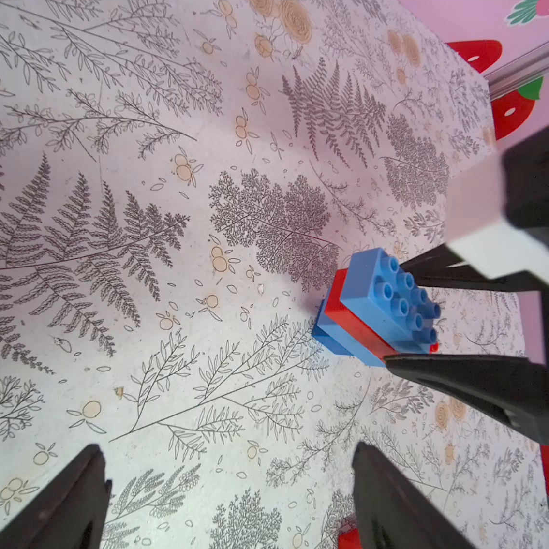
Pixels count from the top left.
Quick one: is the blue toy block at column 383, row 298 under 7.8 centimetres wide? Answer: Yes
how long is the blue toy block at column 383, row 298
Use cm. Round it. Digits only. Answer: 7
